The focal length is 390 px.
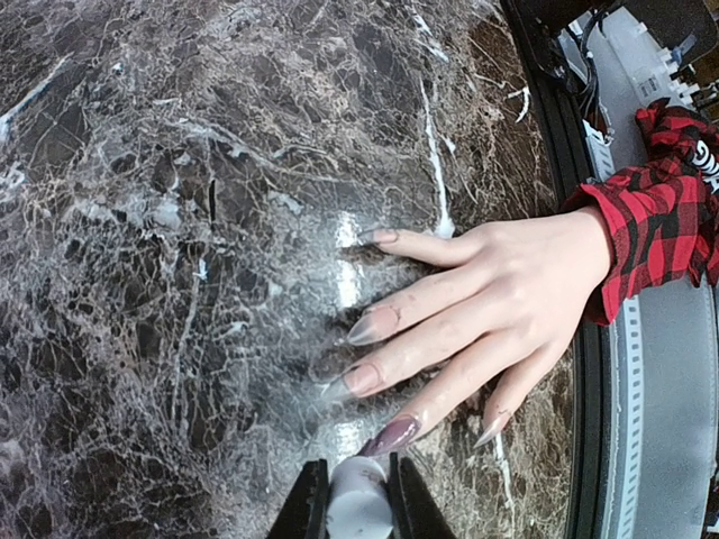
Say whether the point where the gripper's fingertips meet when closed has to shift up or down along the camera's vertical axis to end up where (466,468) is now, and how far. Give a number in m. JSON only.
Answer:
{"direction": "down", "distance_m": 0.046}

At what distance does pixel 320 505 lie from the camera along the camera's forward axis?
0.068 m

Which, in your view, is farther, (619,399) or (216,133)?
(619,399)

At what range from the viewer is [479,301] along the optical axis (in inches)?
6.32

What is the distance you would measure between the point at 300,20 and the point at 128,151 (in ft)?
0.402

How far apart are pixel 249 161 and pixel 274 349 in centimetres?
7.9

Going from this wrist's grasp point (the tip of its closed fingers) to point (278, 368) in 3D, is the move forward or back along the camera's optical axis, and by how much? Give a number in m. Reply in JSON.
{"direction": "forward", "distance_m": 0.051}

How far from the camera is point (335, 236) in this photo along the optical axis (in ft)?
0.545

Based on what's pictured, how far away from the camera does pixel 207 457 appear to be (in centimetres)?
12.4

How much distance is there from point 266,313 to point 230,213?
1.66 inches

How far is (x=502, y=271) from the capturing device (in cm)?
17.0

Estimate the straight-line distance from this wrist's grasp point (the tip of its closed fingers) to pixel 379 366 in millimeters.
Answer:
42

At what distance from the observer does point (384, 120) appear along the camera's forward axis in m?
0.193

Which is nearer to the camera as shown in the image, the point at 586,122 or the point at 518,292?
the point at 518,292

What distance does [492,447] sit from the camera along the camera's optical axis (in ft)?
0.594

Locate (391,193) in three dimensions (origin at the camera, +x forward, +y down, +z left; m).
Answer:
(0.184, -0.038, -0.020)

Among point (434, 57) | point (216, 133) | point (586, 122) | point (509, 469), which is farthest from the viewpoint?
point (586, 122)

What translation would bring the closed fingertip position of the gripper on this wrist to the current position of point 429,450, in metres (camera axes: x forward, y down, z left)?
(0.072, 0.030, -0.035)

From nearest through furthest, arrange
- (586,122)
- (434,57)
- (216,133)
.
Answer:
(216,133)
(434,57)
(586,122)

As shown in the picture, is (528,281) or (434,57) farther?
(434,57)

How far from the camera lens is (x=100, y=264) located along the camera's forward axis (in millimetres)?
121

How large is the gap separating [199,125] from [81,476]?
0.147 metres

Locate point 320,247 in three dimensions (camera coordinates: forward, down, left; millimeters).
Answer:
(162, -10, 12)

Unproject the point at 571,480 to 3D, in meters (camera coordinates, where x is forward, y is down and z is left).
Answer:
(0.207, 0.143, -0.151)

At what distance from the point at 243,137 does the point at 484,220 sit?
137 mm

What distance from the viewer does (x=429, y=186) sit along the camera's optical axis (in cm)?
19.6

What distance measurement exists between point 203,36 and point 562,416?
11.84 inches
